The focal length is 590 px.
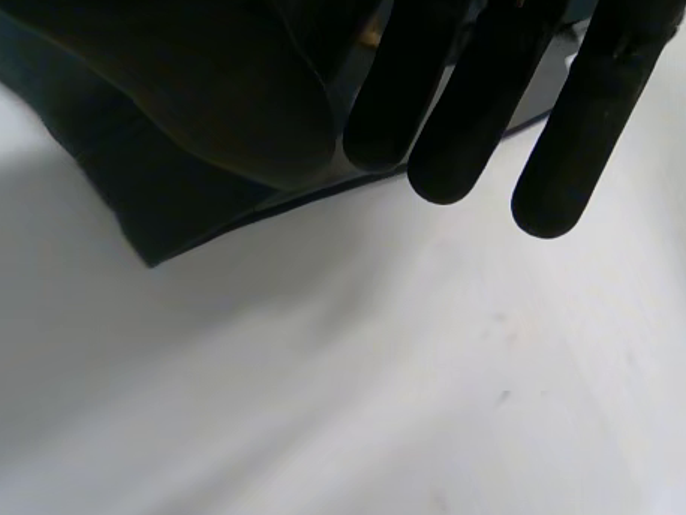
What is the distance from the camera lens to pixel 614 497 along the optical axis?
27.8 centimetres

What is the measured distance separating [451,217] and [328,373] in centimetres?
9.6

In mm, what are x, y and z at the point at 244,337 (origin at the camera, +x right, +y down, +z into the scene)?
(-33, 27, 207)

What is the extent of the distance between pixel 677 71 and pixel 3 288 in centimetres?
45.8

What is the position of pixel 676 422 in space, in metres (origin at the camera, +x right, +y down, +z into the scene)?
(0.181, 0.090, 0.316)

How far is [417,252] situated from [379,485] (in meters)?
0.09

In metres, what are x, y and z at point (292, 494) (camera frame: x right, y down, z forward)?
(-0.016, 0.078, 0.201)

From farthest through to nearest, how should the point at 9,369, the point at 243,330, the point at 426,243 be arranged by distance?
the point at 426,243 > the point at 243,330 > the point at 9,369

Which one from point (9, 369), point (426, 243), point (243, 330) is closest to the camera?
point (9, 369)

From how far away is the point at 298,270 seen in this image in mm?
224

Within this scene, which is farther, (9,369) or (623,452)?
(623,452)

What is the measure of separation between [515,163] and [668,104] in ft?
0.61

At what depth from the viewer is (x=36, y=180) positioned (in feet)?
0.62

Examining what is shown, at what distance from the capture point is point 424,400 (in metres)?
0.24

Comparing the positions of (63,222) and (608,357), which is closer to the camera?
(63,222)

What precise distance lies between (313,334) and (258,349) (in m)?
0.02

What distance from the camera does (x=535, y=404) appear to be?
26.6 centimetres

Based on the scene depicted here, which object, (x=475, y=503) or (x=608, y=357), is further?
(x=608, y=357)

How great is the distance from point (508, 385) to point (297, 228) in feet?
0.39

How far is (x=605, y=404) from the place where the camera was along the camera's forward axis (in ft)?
0.95

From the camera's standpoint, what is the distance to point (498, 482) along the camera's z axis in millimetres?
245

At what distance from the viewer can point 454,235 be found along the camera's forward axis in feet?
0.88

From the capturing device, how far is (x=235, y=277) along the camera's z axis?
0.21m
